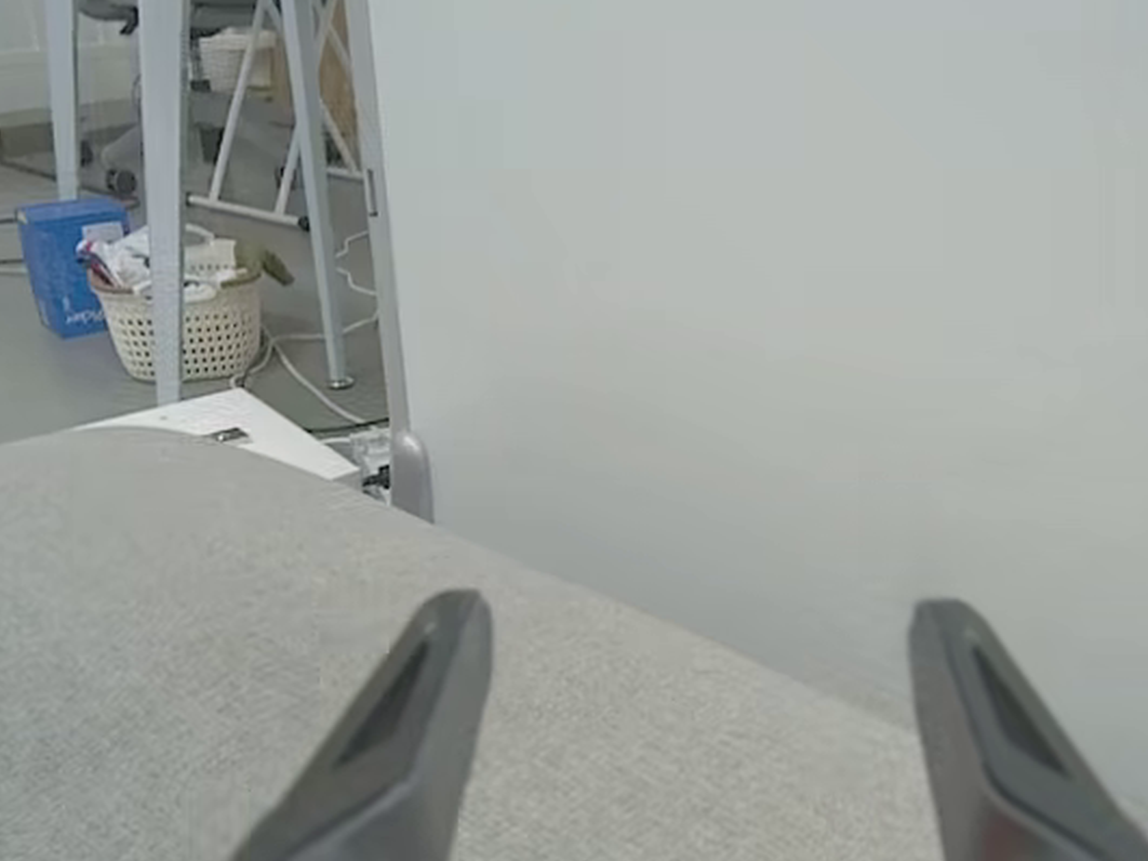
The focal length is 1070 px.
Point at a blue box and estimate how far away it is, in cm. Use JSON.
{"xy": [55, 221], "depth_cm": 175.0}
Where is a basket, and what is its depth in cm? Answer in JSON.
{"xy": [219, 351], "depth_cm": 158.6}
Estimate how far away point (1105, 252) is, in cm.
47.5
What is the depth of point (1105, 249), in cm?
47.5
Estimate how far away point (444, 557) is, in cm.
51.8
